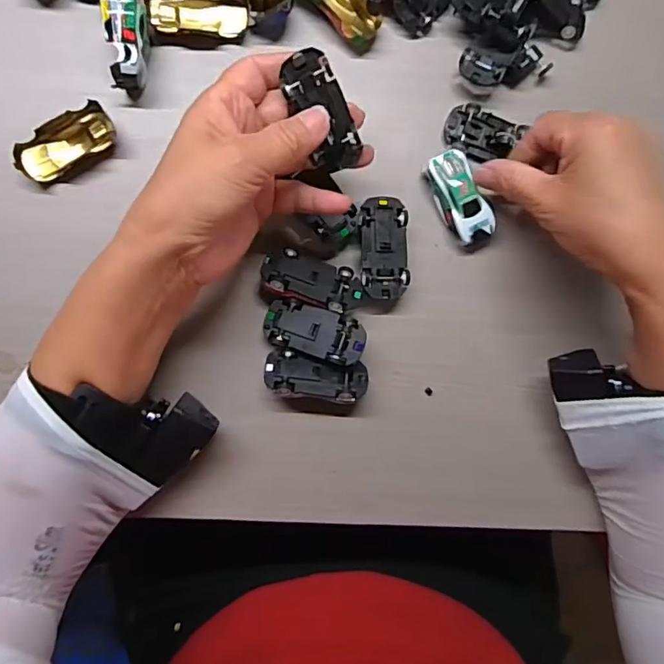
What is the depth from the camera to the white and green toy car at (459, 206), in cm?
34.5
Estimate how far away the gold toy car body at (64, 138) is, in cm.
33.3
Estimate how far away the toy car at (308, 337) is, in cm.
33.7
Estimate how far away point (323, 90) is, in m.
0.287
